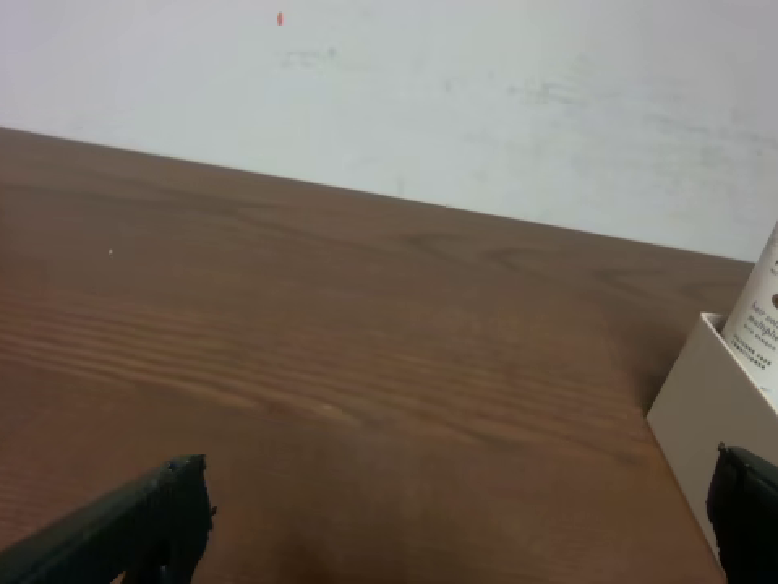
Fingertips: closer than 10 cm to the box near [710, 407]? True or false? false
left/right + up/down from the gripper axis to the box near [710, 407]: right by 14.9 cm and down by 11.8 cm
